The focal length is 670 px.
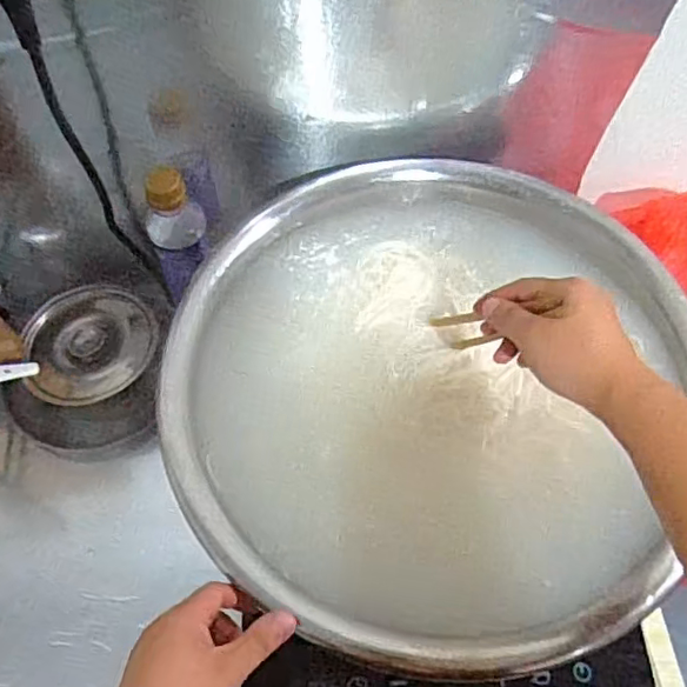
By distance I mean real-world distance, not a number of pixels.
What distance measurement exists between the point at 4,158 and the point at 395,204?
0.428 m

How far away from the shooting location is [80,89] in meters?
0.592

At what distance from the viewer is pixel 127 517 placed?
35.15 inches

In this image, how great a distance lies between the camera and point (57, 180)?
0.779 meters

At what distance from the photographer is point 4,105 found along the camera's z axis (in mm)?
688

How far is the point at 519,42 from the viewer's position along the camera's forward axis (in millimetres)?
705

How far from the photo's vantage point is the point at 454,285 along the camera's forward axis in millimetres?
578

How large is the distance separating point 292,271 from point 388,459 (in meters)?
0.186

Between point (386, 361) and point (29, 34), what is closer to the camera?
point (29, 34)

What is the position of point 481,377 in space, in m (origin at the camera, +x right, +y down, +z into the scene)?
(0.106, 0.026, 0.513)

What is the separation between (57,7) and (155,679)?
19.75 inches

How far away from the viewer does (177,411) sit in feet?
1.626

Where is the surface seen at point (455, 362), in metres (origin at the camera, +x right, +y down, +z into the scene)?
(0.088, 0.015, 0.522)

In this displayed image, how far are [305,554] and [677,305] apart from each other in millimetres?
348

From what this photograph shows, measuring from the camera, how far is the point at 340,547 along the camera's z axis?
454 millimetres

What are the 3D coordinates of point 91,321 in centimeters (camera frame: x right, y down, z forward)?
(-25.8, -2.2, 68.0)

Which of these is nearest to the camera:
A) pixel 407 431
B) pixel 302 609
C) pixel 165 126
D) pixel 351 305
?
pixel 302 609

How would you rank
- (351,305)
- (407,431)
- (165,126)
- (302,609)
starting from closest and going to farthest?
(302,609), (407,431), (351,305), (165,126)

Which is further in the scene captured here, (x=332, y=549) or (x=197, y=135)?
(x=197, y=135)

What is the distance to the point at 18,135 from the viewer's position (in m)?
0.716

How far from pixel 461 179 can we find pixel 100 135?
340 mm

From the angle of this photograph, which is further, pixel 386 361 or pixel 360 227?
pixel 360 227

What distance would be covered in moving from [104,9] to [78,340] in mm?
306
